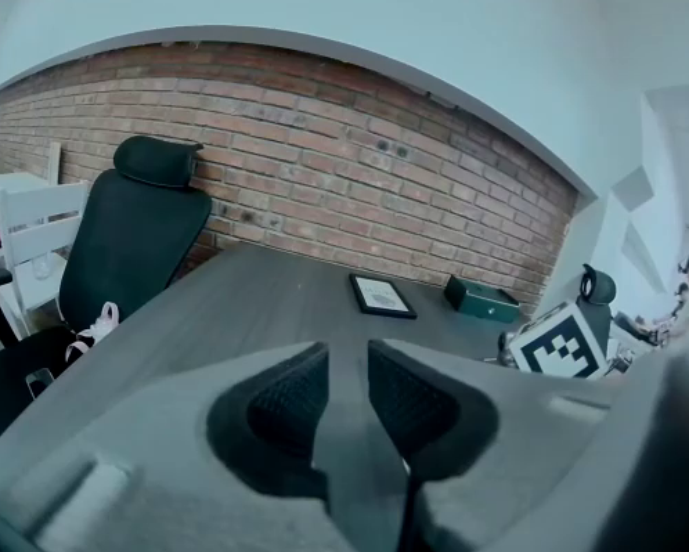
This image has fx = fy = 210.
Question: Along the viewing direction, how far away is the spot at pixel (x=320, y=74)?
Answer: 489 mm

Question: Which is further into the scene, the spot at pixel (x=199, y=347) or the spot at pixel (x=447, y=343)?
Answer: The spot at pixel (x=447, y=343)

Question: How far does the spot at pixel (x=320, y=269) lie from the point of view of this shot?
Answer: 672 mm

